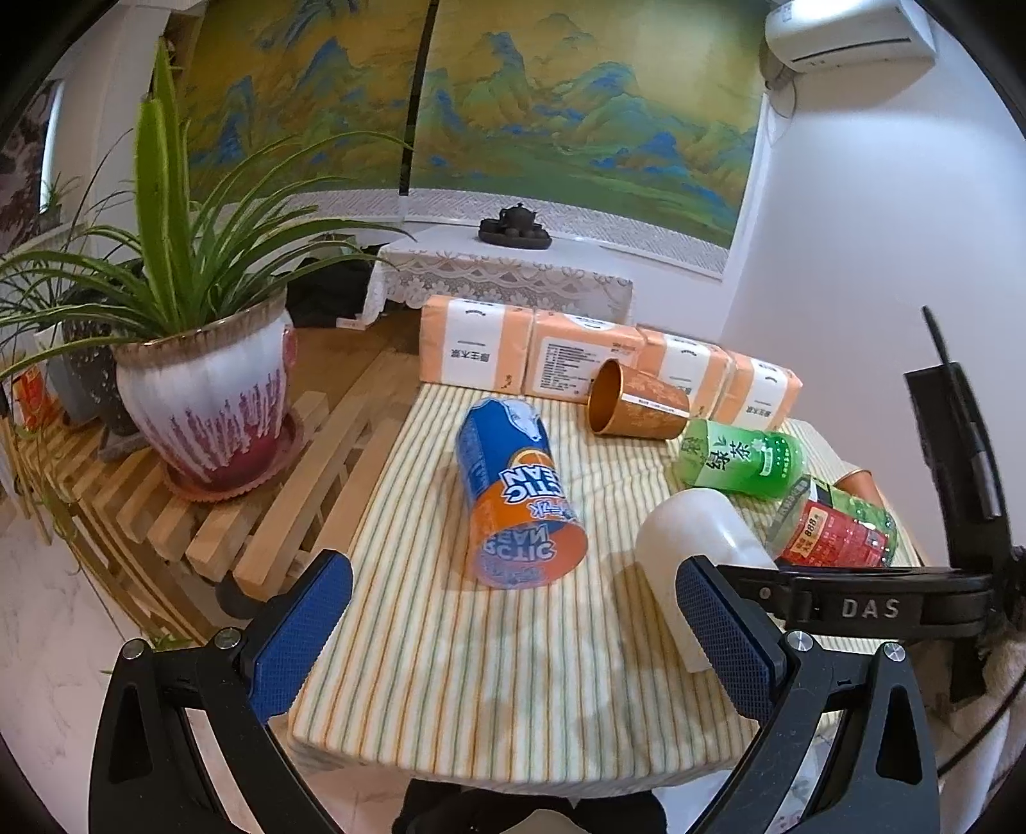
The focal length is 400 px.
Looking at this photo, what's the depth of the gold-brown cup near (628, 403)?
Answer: Depth: 34.1 centimeters.
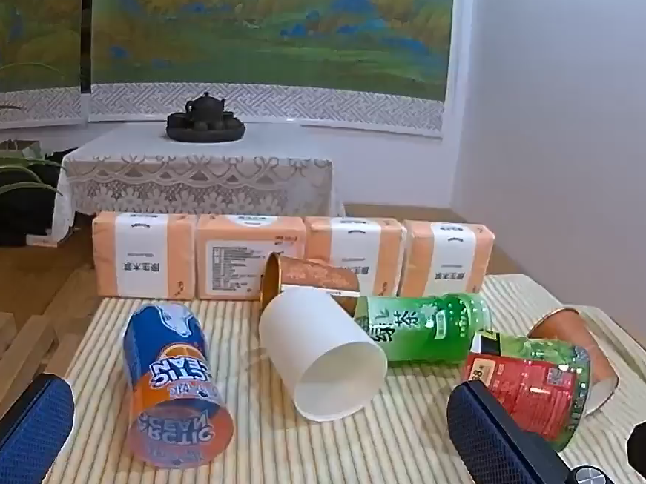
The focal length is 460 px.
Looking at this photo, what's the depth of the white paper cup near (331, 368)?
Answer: Depth: 32.4 centimeters.
